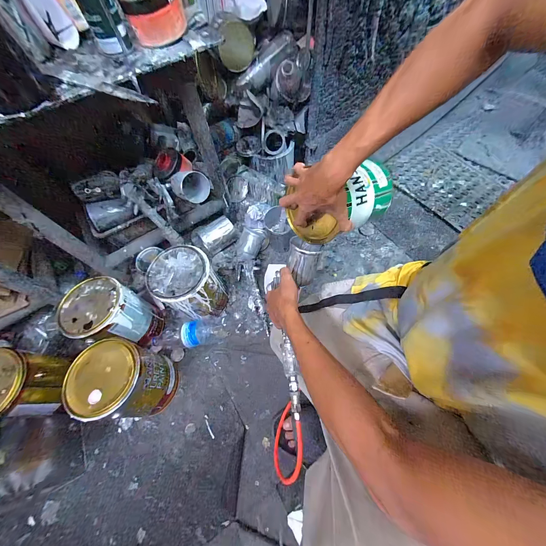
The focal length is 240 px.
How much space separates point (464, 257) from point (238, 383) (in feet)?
1.982

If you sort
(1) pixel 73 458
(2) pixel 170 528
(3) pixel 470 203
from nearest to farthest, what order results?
(2) pixel 170 528, (1) pixel 73 458, (3) pixel 470 203

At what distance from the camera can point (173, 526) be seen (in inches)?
21.57

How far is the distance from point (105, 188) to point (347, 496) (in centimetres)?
85.9

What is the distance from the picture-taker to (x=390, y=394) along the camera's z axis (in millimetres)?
288

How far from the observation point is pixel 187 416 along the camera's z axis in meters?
0.649

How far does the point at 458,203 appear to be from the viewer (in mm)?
881

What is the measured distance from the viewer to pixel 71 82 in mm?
384

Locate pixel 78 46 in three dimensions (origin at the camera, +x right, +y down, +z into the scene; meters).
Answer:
(-0.368, -0.428, 0.452)

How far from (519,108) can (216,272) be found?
135.4 cm

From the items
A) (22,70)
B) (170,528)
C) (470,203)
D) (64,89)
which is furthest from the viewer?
(470,203)

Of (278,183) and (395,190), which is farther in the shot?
(395,190)

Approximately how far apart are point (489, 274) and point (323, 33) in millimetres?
711

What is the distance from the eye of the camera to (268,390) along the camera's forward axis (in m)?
0.665

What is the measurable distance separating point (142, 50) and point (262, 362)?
73.4 centimetres

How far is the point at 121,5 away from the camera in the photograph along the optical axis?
38.7 cm

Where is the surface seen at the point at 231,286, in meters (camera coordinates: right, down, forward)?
(-0.143, 0.045, 0.815)

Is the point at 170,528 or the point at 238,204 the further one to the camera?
the point at 238,204

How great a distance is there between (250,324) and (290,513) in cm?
44.4

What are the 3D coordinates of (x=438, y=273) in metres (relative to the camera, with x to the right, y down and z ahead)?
(0.218, 0.000, 0.315)

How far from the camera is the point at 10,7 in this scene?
0.376 meters

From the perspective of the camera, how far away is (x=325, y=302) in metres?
0.539

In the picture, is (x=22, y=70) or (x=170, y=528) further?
(x=170, y=528)
